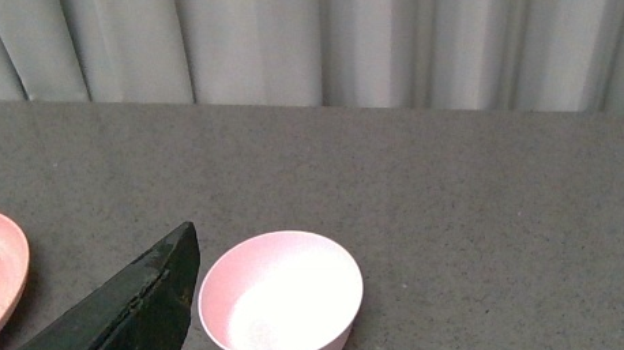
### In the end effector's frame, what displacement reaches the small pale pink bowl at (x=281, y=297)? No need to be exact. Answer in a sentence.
Shift 8 cm to the left, 29 cm down and 24 cm forward.

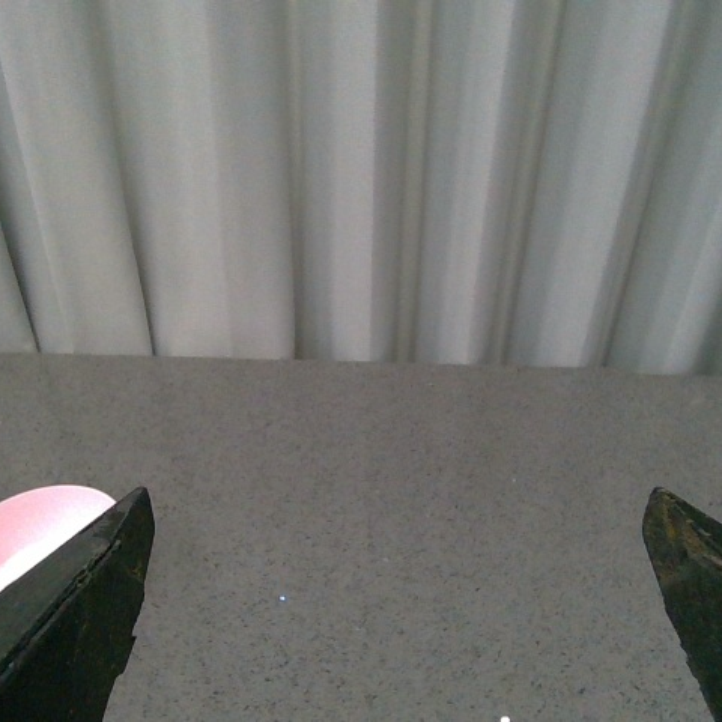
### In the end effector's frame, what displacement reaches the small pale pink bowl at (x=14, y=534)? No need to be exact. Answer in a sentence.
Shift 25 cm to the left, 26 cm down and 25 cm forward.

